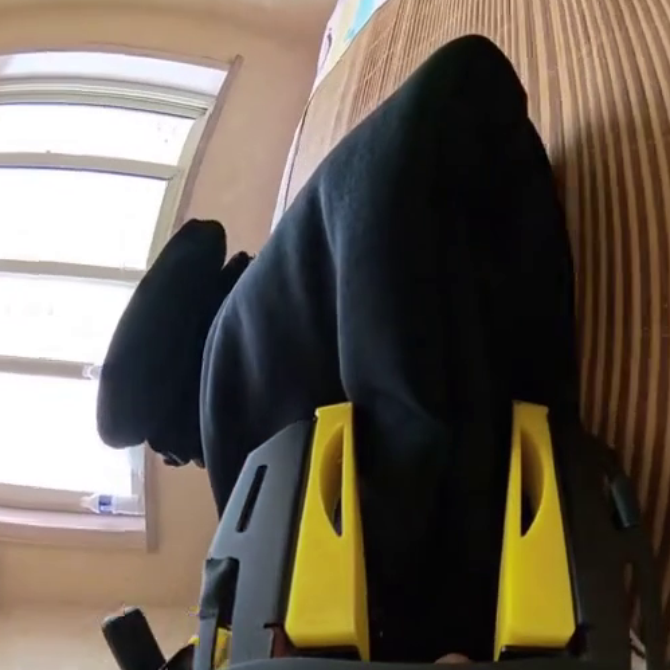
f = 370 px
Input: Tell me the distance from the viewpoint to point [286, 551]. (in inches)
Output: 2.7 inches
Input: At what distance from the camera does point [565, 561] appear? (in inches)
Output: 2.1 inches
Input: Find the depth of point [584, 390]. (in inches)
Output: 4.9 inches
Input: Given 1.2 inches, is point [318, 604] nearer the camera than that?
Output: No
